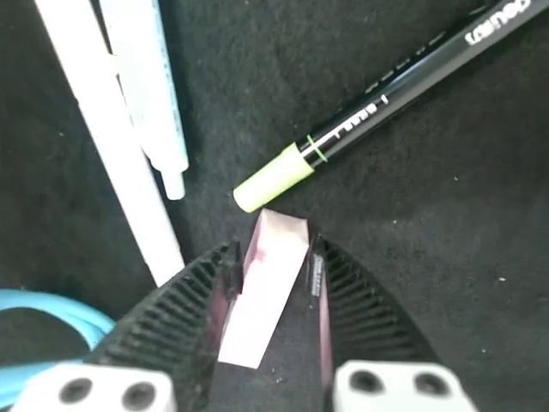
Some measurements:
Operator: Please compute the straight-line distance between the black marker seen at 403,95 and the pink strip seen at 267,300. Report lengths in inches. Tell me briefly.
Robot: 3.2 inches or so.
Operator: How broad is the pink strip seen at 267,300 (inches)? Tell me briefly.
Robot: I'd say 0.7 inches.
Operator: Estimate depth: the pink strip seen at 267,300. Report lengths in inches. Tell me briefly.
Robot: Its depth is about 5.4 inches.
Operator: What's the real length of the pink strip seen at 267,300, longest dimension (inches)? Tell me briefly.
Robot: close to 2.4 inches
